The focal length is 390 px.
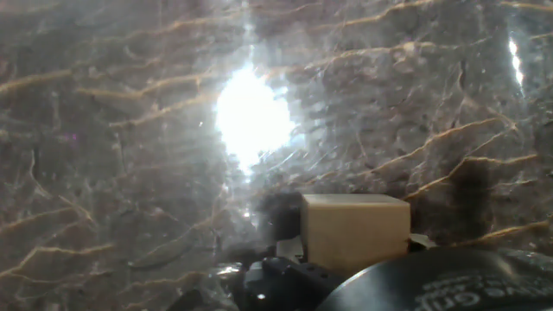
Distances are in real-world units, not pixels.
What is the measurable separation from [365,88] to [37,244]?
213 mm

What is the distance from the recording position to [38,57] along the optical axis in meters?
0.229

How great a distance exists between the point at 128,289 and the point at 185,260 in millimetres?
37

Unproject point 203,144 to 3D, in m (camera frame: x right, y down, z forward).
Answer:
(-0.047, -0.008, 0.232)

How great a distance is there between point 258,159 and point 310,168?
3.1cm

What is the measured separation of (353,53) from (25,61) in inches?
7.60

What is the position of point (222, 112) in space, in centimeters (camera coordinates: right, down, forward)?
(-3.5, -2.7, 23.2)

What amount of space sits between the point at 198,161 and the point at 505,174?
18.4 cm

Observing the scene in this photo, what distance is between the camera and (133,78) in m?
0.231

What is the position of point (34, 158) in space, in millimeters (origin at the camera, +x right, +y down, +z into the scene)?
(-144, 0, 229)

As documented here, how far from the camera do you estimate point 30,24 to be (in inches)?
9.03

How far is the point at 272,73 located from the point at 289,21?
0.033 meters

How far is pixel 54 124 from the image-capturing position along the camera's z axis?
0.229 m

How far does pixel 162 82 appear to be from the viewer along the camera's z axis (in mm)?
231

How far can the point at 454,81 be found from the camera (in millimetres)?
236

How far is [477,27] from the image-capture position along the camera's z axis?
0.777ft

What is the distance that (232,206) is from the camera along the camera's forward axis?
232 millimetres

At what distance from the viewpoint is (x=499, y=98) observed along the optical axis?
0.776ft
